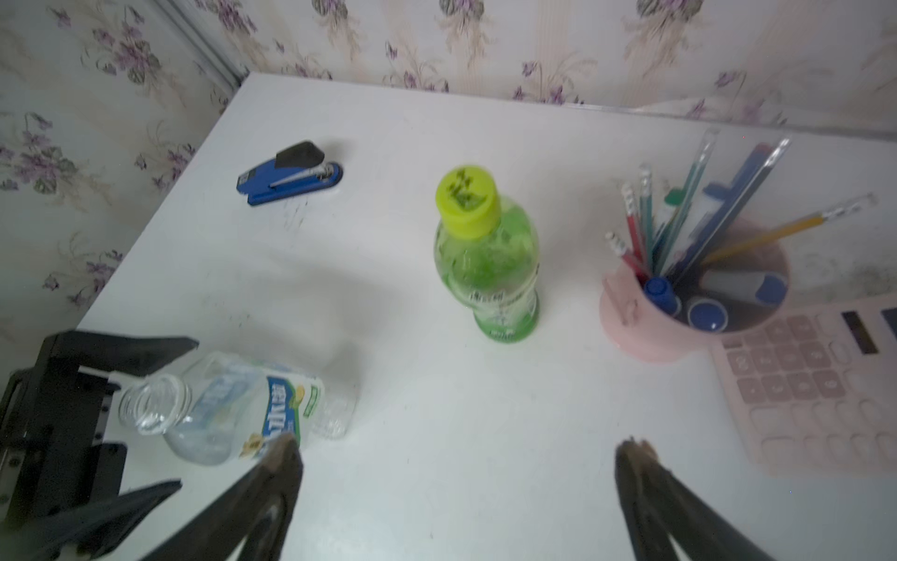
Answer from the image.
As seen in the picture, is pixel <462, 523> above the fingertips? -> No.
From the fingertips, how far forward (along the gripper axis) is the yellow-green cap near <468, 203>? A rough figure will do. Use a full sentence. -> Ignoring sideways offset, the yellow-green cap near <468, 203> is ahead of the fingertips along the gripper's axis by 12 cm.
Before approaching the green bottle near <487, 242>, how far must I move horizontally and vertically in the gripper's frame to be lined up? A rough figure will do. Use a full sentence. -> It's 2 cm to the right and 2 cm up in the gripper's frame.
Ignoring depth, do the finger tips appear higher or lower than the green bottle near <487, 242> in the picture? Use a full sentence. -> In the picture, the finger tips appear lower than the green bottle near <487, 242>.
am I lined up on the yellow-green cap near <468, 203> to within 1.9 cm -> no
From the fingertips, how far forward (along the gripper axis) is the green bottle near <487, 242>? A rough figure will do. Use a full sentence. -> The green bottle near <487, 242> lies ahead of the gripper tips, along the gripper axis, by 12 cm.
